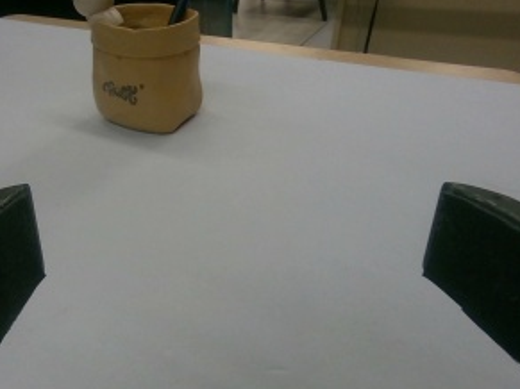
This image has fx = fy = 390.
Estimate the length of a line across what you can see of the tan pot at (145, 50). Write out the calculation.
Real size ≈ 7.7 cm
Edges: (93, 70), (196, 67)
Size in the image = √((196 - 93)² + (70 - 67)²) = 103 px
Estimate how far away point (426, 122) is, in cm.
29.5
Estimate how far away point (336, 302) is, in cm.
16.9
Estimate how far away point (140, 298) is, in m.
0.18
